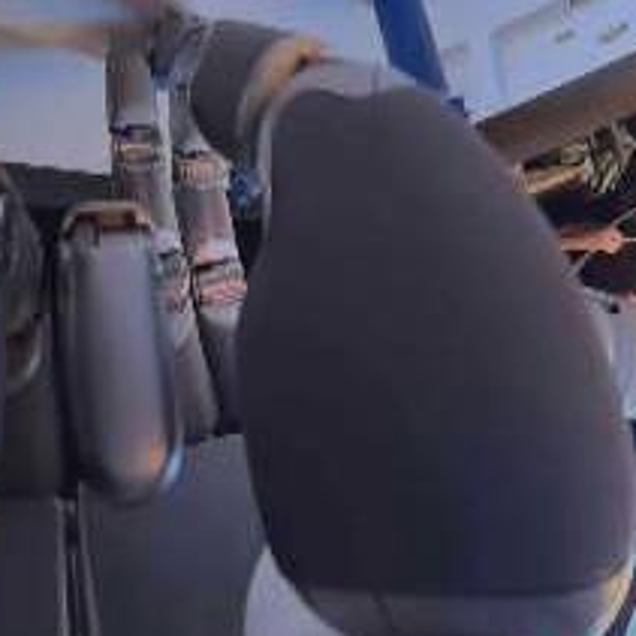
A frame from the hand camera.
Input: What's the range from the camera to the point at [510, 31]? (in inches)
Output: 7
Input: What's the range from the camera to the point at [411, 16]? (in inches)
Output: 4
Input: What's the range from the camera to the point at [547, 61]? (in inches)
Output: 9
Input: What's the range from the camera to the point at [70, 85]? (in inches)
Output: 5
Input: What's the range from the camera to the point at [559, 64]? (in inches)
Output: 9
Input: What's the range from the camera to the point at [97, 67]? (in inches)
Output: 5
